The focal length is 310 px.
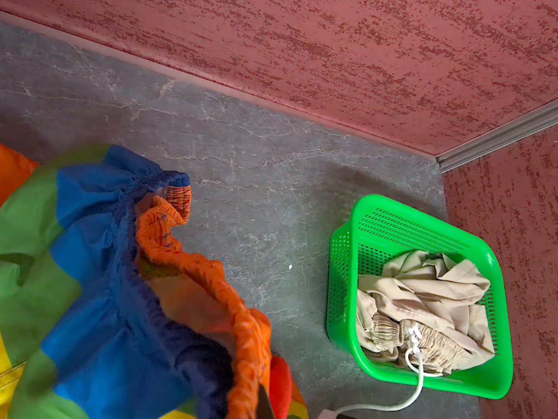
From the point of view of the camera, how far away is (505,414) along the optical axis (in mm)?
700

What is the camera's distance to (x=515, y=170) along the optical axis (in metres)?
0.77

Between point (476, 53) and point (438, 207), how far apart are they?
1.099 ft

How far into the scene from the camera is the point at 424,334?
1.700 feet

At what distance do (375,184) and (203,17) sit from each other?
1.482ft

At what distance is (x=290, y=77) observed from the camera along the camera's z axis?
0.58 m

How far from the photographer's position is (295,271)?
53.7 centimetres

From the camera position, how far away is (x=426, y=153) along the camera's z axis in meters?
0.82

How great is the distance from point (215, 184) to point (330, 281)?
0.820ft

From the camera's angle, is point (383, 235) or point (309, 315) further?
point (383, 235)

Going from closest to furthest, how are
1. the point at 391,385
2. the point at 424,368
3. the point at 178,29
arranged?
the point at 178,29
the point at 424,368
the point at 391,385

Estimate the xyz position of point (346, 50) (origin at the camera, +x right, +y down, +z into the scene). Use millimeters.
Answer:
(103, -236, 531)

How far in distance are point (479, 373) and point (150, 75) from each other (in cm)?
72.3

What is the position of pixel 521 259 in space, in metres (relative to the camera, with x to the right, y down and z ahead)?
(0.499, 0.099, 0.727)

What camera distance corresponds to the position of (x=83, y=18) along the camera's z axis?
439mm

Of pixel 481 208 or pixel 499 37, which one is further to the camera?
pixel 481 208

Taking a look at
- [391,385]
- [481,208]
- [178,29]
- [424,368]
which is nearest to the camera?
[178,29]

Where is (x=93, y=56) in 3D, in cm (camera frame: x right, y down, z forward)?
(-28.1, -21.5, 44.9)

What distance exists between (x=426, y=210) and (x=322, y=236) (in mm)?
313

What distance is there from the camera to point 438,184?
2.697 ft

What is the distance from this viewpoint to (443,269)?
649 mm

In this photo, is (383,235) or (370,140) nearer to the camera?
(383,235)

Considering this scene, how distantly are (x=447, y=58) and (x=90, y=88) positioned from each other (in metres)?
0.57
